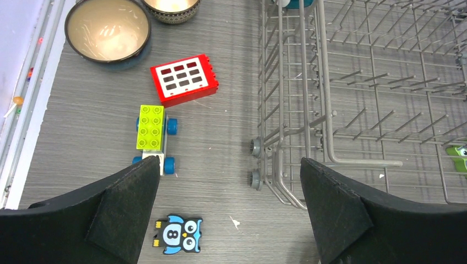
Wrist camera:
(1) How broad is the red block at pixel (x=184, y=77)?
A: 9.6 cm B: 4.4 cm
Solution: A: 9.6 cm
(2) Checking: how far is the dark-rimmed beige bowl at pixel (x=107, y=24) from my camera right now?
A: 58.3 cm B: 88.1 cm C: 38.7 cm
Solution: C: 38.7 cm
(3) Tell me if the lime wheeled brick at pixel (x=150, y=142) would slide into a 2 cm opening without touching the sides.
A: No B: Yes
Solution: A: No
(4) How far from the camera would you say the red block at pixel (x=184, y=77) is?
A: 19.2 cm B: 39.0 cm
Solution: B: 39.0 cm
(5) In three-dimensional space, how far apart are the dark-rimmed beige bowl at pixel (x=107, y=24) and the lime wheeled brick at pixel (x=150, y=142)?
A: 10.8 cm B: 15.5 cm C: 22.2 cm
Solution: C: 22.2 cm
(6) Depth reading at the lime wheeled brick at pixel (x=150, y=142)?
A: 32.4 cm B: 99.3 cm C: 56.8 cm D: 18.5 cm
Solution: A: 32.4 cm
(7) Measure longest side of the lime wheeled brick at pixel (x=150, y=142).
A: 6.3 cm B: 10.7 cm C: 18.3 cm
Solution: A: 6.3 cm
